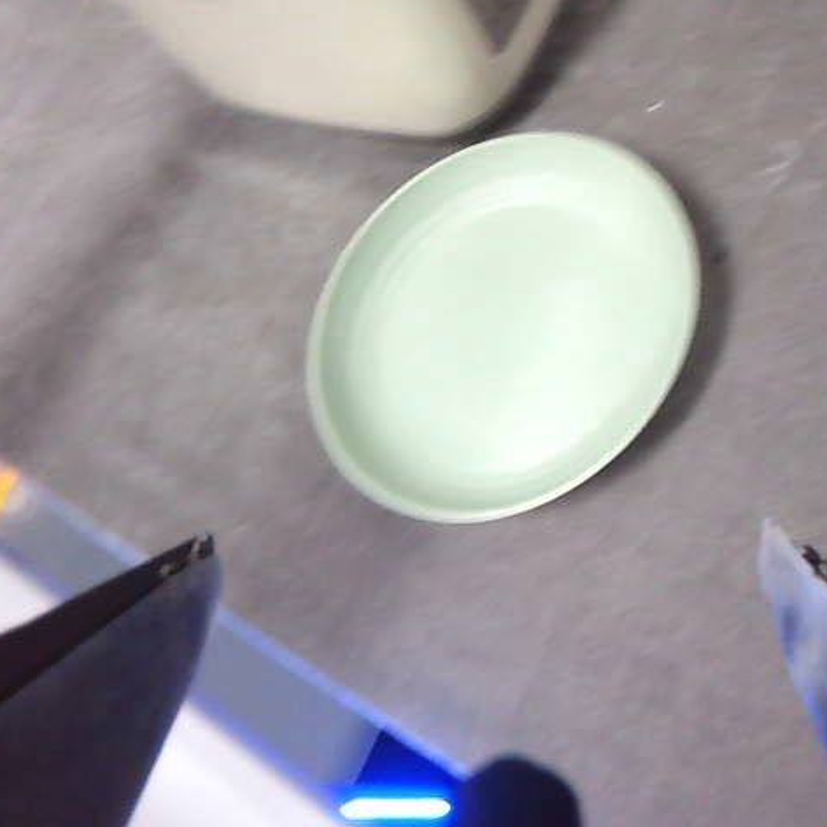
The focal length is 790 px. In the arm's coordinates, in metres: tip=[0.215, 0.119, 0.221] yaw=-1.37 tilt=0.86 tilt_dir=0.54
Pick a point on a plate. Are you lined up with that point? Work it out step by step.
Plate: at (503, 330)
Spot straight below the gripper: (684, 678)
Offset right in the image ≈ -0.072 m
Offset up in the image ≈ 0.166 m
Image right, in the arm's axes = (cos(yaw), sin(yaw)) = (cos(-1.37), sin(-1.37)) = (0.199, -0.980)
Image up, in the arm's axes = (-sin(yaw), cos(yaw)) = (0.980, 0.199)
Move = offset right × image right + offset up × image up = -0.072 × (0.199, -0.980) + 0.166 × (0.980, 0.199) = (0.148, 0.104) m
New position = tip + move = (0.215, 0.119) + (0.148, 0.104) = (0.363, 0.223) m
Distance to move = √(0.148² + 0.104²) = 0.181 m
Lined up (within 0.02 m)? 0.181 ≥ 0.02, so no
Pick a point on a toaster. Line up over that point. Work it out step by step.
Toaster: at (347, 56)
Spot straight below the gripper: (684, 678)
Offset right in the image ≈ -0.125 m
Offset up in the image ≈ 0.287 m
Image right, in the arm's axes = (cos(yaw), sin(yaw)) = (cos(-1.37), sin(-1.37)) = (0.199, -0.980)
Image up, in the arm's axes = (-sin(yaw), cos(yaw)) = (0.980, 0.199)
Move = offset right × image right + offset up × image up = -0.125 × (0.199, -0.980) + 0.287 × (0.980, 0.199) = (0.256, 0.180) m
New position = tip + move = (0.215, 0.119) + (0.256, 0.180) = (0.471, 0.299) m
Distance to move = √(0.256² + 0.180²) = 0.313 m
Lined up before moving (within 0.02 m)? 0.313 ≥ 0.02, so no
